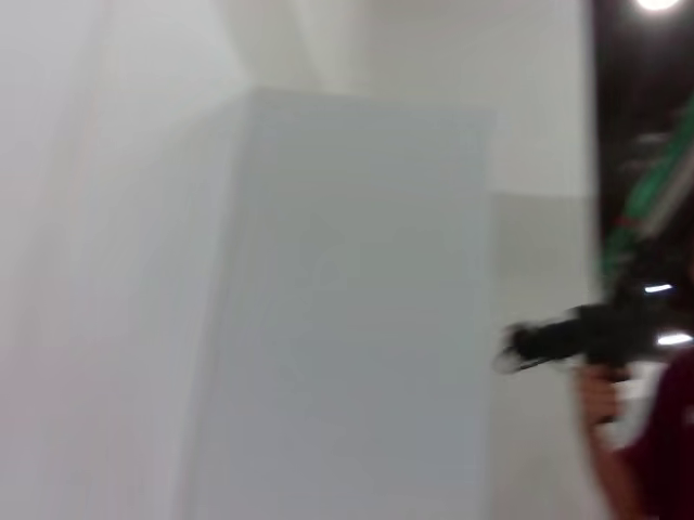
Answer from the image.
Q: From the camera, how far is the spot at pixel <116, 269> in cm? Digits only.
A: 68.7
Q: Estimate the distance between the camera and the spot at pixel <167, 365>. In cm, please. Digits only.
A: 80.8
Q: which is deeper the spot at pixel <438, 95> or the spot at pixel <320, 184>
A: spot at pixel <438, 95>
Q: Between the spot at pixel <543, 179> and the spot at pixel <248, 137>, which is nearer the lens?
A: spot at pixel <248, 137>
Q: What's the camera's distance to the spot at pixel <538, 68> in cm? Digits only.
A: 236.2
Q: how far the spot at pixel <543, 179> from the spot at pixel <438, 95>
In cm, please. Digits only.
A: 47.0
